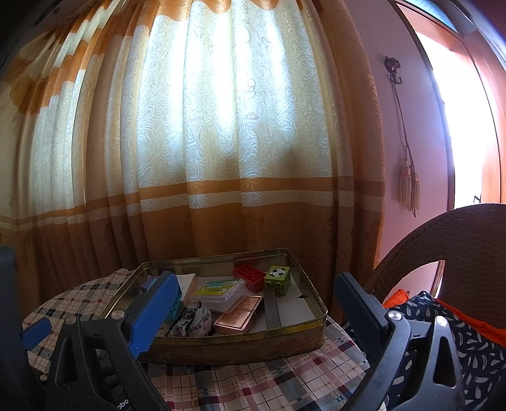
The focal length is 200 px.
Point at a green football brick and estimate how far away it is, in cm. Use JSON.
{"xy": [278, 277], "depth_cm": 28.1}
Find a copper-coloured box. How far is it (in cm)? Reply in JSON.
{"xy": [239, 316], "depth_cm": 22.2}
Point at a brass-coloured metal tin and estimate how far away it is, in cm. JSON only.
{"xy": [240, 343], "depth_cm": 16.2}
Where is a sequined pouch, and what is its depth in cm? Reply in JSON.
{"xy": [193, 322], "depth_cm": 19.2}
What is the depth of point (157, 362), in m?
0.163
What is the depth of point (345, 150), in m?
0.365
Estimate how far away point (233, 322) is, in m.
0.212
